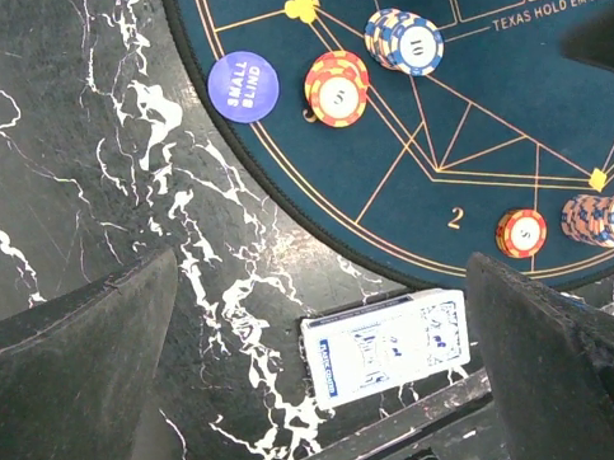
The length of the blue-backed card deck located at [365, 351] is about 129 mm.
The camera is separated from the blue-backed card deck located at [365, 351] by 376 mm.
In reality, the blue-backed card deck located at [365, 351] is 68 mm wide.
